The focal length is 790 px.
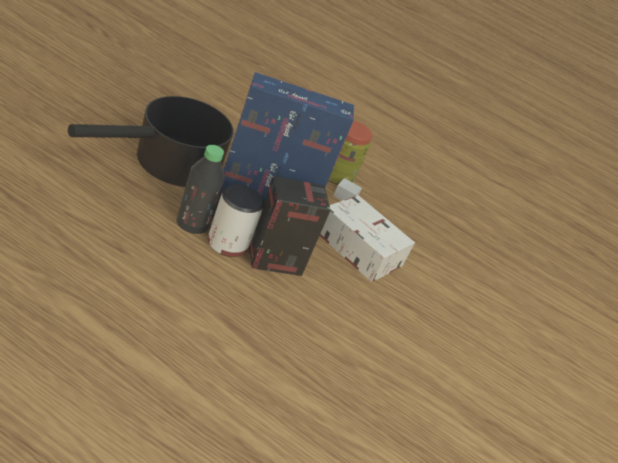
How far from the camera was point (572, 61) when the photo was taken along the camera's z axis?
277.4 cm

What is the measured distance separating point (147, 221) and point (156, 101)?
26.9cm

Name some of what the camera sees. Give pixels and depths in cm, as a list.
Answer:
- bottle (202, 192): 134.8 cm
- pot (175, 125): 159.5 cm
- box (286, 136): 134.2 cm

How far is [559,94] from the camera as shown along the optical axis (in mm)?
2493

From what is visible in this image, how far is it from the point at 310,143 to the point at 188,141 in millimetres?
363

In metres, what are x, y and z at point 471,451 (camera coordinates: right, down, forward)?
(0.250, 0.339, 1.222)

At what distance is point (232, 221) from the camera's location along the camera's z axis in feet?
4.379

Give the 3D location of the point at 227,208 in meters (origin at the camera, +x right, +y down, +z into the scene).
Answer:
(-0.136, -0.038, 1.327)

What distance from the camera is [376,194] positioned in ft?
5.568

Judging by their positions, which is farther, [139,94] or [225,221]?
[139,94]

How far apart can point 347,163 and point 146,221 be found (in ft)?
1.498

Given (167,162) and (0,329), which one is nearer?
(0,329)

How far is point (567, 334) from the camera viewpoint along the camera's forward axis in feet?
5.037

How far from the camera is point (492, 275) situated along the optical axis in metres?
1.607

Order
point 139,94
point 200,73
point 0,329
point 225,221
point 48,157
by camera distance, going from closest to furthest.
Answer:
1. point 0,329
2. point 225,221
3. point 48,157
4. point 139,94
5. point 200,73

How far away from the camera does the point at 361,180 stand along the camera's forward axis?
67.80 inches

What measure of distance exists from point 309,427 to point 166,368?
0.738 feet

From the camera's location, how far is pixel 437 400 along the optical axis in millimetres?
1283
